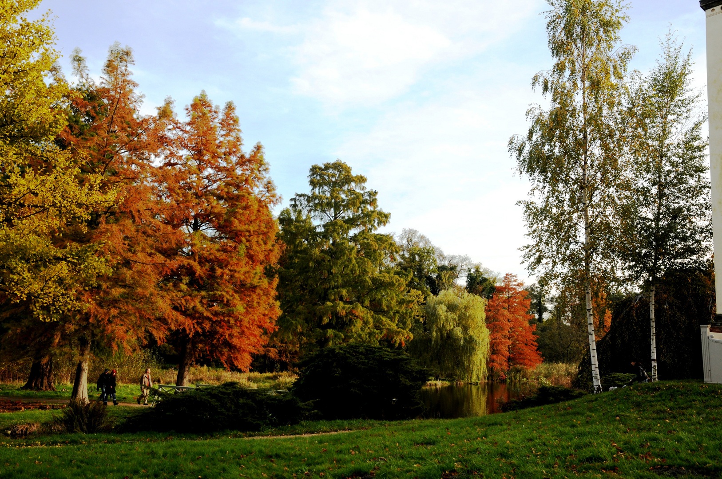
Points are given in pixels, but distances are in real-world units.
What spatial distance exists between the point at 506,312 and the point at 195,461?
1315 inches

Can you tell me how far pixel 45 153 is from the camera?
38.0 ft

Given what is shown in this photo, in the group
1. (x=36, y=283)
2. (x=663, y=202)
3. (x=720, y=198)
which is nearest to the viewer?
(x=720, y=198)

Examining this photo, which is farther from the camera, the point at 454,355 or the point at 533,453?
the point at 454,355

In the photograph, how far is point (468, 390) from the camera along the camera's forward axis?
26859 millimetres

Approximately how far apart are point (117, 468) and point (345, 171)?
2020cm

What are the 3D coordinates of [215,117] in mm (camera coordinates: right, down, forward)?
(-6181, -5199, 19828)

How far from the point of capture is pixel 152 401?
45.1ft

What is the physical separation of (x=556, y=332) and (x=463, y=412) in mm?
30236

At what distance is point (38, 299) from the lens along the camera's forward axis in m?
10.7

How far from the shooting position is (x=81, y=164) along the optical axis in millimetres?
12484

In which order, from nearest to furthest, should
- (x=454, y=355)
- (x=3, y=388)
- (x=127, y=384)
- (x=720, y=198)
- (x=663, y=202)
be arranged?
(x=720, y=198) < (x=663, y=202) < (x=3, y=388) < (x=127, y=384) < (x=454, y=355)

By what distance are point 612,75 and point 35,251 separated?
56.9ft

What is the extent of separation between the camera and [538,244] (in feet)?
50.1

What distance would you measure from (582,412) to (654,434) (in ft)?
11.0

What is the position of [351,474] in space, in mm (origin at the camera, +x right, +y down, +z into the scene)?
(-130, 3359, 6664)

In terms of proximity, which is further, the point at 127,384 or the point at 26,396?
the point at 127,384

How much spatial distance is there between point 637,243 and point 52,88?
672 inches

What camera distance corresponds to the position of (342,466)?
6945mm

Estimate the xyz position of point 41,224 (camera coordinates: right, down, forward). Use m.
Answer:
(-7.38, -0.35, 10.76)

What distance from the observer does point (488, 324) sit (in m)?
36.8

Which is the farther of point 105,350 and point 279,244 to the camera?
point 279,244

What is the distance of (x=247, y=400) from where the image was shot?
1186cm
